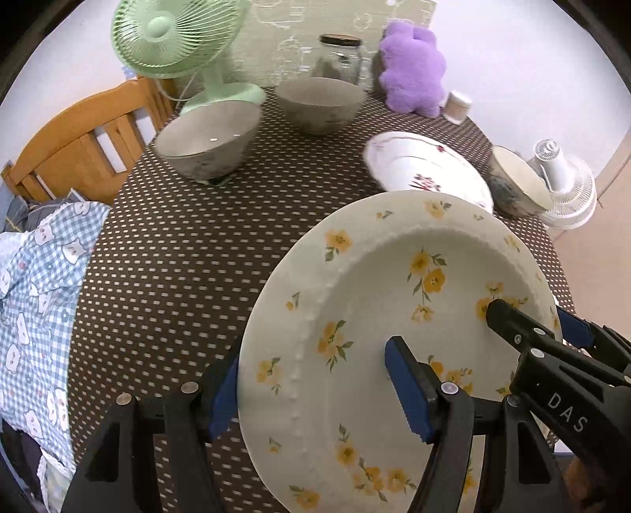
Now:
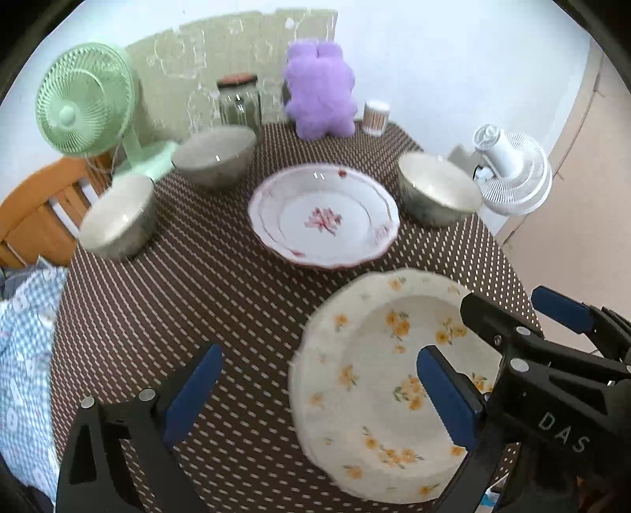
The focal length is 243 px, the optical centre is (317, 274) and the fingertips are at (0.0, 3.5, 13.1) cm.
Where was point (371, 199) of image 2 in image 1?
[466, 177]
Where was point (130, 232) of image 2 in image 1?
[230, 148]
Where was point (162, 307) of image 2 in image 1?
[264, 229]
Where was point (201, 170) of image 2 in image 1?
[314, 108]
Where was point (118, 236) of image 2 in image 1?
[214, 149]
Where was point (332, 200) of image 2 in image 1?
[432, 169]
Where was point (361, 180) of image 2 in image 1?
[457, 158]
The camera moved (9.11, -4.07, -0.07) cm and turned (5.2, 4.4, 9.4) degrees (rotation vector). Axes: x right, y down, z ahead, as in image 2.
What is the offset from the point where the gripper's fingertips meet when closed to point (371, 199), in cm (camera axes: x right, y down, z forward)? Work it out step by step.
In image 1: (466, 177)
Lens distortion: too large to triangulate
Depth by eye ≈ 29.6 cm
Right of the camera ≈ 6.9 cm
Down from the camera ≈ -9.6 cm
From the fingertips = (right, down, depth) - fingertips = (6.9, -9.6, 29.6) - (0.0, 3.5, 13.1) = (6.9, -13.1, 16.5) cm
Between the fingers? no
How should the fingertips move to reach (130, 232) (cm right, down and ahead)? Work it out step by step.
In image 1: (230, 148)
Lens distortion: too large to triangulate
Depth by eye ≈ 20.3 cm
Right of the camera ≈ -20.3 cm
Down from the camera ≈ -4.6 cm
From the fingertips = (right, down, depth) - fingertips = (-20.3, -4.6, 20.3) - (0.0, 3.5, 13.1) = (-20.3, -8.1, 7.2) cm
Between the fingers? no
